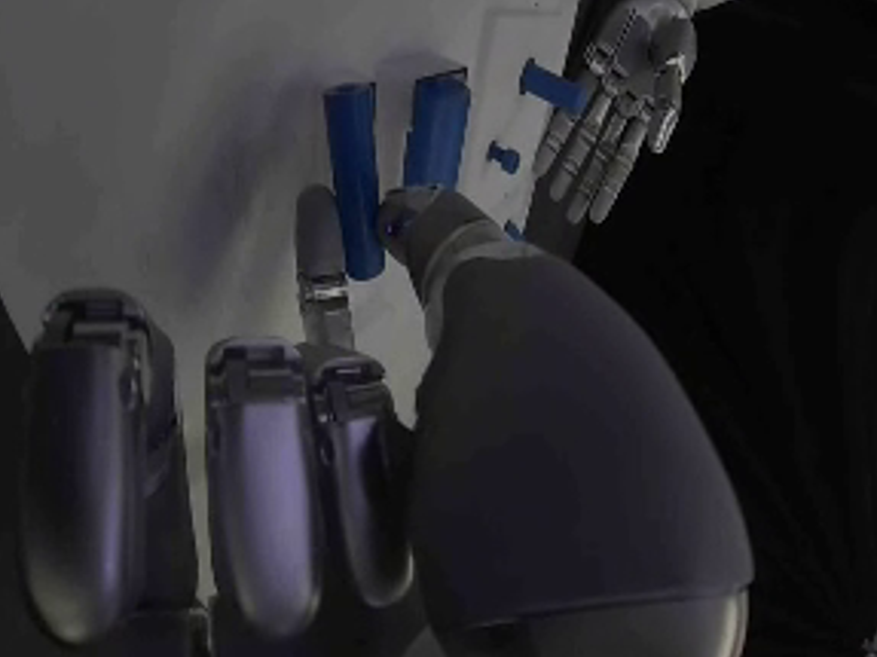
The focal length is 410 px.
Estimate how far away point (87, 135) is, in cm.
8.0
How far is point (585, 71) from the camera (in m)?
0.333
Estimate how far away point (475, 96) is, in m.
0.222
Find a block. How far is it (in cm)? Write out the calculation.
Position in the image: (438, 126)
Endpoints: (411, 124), (466, 132)
Size in the image = √((466 − 411)² + (132 − 124)²) = 56 px
Physical size ≈ 2.3 cm
Depth = focal length × physical size / size in the image = 410 × 2.3 / 56 = 16.8 cm
